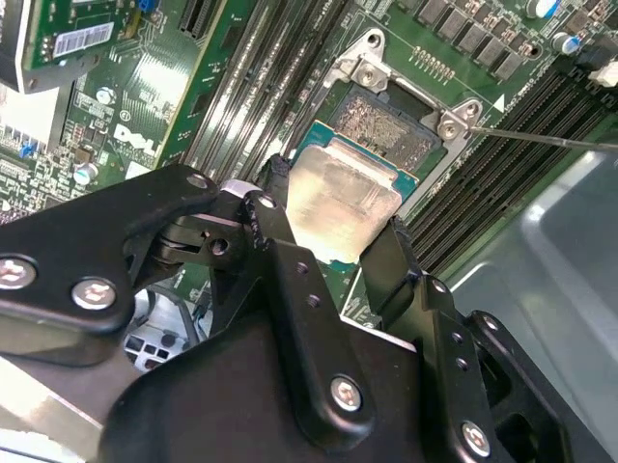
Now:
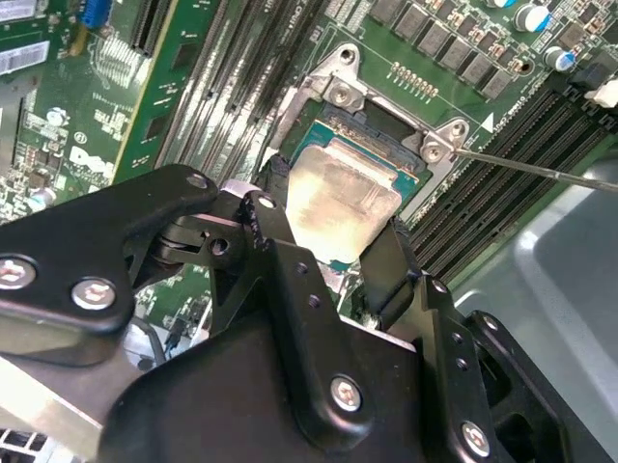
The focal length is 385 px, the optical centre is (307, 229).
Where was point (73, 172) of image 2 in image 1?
[116, 148]
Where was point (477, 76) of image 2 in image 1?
[491, 59]
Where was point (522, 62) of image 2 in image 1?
[532, 46]
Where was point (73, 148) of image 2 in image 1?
[118, 125]
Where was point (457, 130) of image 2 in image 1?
[471, 110]
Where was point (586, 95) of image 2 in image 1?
[589, 76]
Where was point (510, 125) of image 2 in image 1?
[519, 106]
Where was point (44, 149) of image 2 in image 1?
[91, 126]
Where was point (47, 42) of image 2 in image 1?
[112, 24]
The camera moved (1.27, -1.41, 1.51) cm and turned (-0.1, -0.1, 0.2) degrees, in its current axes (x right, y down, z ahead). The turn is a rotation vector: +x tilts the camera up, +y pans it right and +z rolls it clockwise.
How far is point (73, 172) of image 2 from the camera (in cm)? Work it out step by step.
Match in image 1: (116, 148)
Lens distortion: small
Without the rotation = (116, 148) rotated by (0.1, 0.1, -0.2) degrees = (116, 148)
Disparity in x = 116 - 73 = 43 px
Pixels from centre = 116 - 307 = -191 px
Depth = (focal length * move right - pixels from centre * move ahead) / disparity = (385 * 1.27 - (-191) * 1.51) / 43 = (488.95 - (-288.41)) / 43 = 777.36 / 43 = 18.1 cm
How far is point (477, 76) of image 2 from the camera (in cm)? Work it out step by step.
Match in image 1: (491, 59)
Lens distortion: small
Without the rotation = (491, 59) rotated by (0.1, 0.1, -0.2) degrees = (491, 57)
Disparity in y = 57 - 76 = -19 px
Pixels from centre = 57 - 229 = -172 px
Depth = (focal length * move down - pixels from centre * move ahead) / disparity = (385 * (-1.41) - (-172) * 1.51) / (-19) = (-542.85 - (-259.72)) / (-19) = -283.13 / (-19) = 14.9 cm
